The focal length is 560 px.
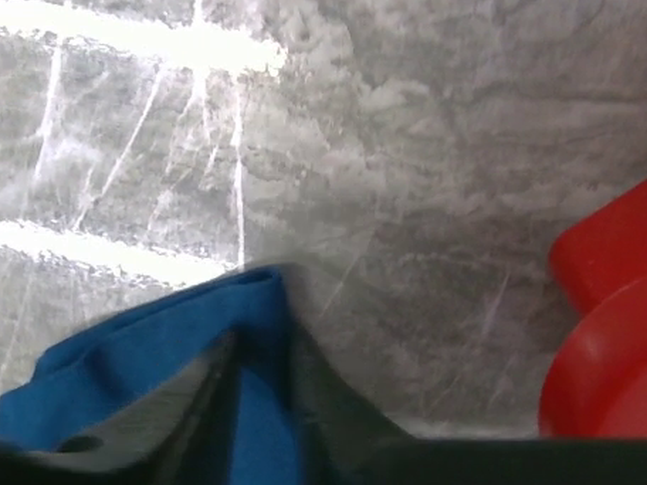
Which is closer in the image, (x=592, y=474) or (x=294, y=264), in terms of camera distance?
(x=592, y=474)

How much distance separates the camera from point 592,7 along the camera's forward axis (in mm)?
120

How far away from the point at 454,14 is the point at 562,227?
5.4 centimetres

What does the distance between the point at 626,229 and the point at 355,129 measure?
60 millimetres

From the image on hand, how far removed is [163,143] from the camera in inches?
5.31

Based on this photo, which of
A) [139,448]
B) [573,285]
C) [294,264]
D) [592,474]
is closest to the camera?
[592,474]

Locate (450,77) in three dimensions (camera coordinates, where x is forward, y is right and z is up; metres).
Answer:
(0.126, 0.027, 0.036)

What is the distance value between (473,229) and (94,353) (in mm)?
106

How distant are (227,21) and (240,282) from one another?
0.062 metres

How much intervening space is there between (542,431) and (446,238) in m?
0.070

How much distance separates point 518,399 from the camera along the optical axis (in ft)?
0.486

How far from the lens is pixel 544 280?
13.8cm

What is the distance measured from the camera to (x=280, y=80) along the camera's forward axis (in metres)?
0.128

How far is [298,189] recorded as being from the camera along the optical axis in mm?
136

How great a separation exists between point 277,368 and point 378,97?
7.1 cm

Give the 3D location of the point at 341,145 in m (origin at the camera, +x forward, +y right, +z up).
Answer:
(0.132, 0.004, 0.022)

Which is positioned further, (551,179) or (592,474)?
(551,179)

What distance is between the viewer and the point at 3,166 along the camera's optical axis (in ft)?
0.458

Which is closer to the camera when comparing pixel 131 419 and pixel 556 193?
pixel 131 419

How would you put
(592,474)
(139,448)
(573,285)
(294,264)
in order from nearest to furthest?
(592,474), (139,448), (573,285), (294,264)

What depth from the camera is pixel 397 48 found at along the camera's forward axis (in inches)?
4.91

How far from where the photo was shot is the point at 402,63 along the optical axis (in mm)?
125

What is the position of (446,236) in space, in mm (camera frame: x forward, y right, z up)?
(136, 29, 1)
